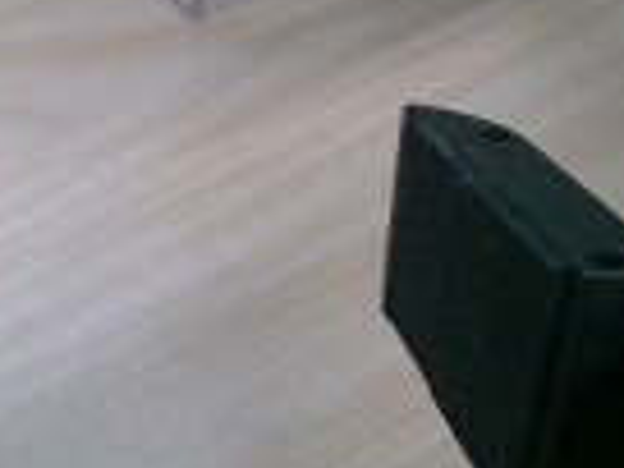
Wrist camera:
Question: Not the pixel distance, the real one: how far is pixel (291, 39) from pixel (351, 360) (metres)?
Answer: 0.07 metres

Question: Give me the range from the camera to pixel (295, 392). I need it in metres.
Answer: 0.16 metres

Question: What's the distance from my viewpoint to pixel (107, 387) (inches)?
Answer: 6 inches

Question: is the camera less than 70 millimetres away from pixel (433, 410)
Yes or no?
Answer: No

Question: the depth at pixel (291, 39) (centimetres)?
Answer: 21 centimetres

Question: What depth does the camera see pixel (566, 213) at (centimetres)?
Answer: 9 centimetres

